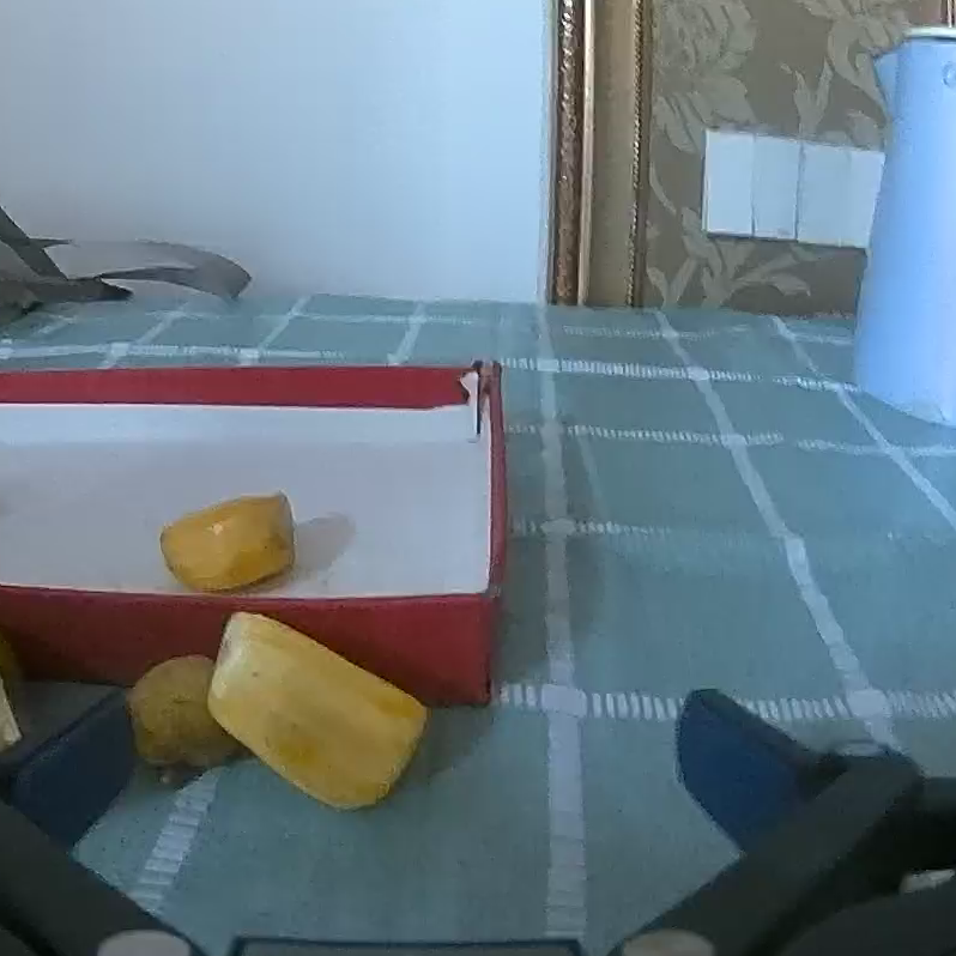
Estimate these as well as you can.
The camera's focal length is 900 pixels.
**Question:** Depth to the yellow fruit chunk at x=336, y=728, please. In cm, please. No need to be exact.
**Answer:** Somewhere near 19 centimetres.

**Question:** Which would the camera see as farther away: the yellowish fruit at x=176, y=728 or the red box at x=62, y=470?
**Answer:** The more distant is the red box.

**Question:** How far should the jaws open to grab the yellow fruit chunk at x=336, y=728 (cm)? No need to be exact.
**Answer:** Close to 3 centimetres.

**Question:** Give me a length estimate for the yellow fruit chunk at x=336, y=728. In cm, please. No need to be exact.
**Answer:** 5 centimetres end to end.

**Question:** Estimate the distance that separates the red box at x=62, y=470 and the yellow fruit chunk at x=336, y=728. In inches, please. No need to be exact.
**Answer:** Looks like 9 inches.

